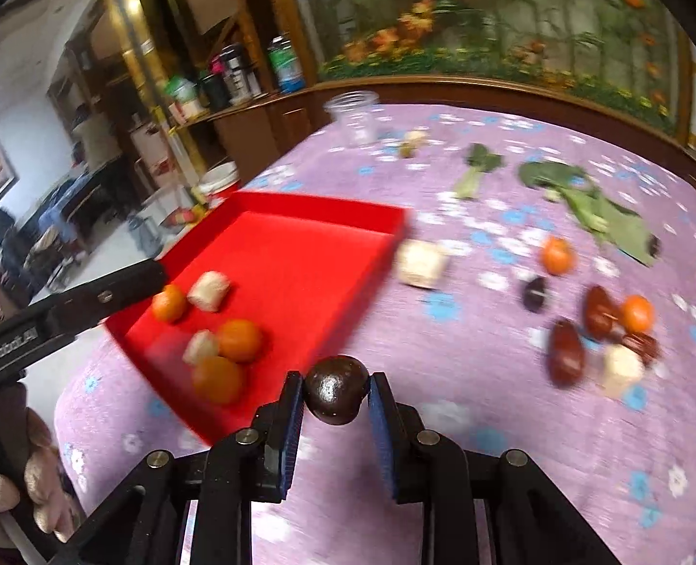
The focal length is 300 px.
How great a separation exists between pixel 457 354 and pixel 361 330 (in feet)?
0.231

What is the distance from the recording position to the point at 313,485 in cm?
14.2

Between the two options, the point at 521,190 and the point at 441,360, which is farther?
the point at 521,190

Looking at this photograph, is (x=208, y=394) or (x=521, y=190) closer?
(x=208, y=394)

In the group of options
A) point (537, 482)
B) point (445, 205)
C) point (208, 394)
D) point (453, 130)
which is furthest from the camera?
point (453, 130)

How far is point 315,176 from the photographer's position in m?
0.405

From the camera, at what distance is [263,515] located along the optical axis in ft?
0.426

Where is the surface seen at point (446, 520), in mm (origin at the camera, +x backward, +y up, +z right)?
(-44, -49, 22)

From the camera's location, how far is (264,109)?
1240 mm

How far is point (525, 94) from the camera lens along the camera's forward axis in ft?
2.732

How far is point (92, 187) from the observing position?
238.9cm

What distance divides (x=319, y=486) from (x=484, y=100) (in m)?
1.310

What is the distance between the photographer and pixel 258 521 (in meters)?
0.127

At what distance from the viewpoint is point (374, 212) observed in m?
0.269

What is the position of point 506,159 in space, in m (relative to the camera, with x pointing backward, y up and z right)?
(-0.358, 0.180, 0.229)

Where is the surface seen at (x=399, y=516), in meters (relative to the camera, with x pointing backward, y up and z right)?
(-0.122, -0.125, 0.030)

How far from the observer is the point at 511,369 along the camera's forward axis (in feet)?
0.553

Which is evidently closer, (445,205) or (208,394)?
(208,394)

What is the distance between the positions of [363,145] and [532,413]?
0.443 metres

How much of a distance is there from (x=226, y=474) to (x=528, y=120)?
0.688 meters

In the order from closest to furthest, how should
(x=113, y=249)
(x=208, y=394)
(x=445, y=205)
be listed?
(x=208, y=394) < (x=445, y=205) < (x=113, y=249)

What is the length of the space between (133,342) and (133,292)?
190mm

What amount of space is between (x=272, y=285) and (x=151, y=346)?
137mm
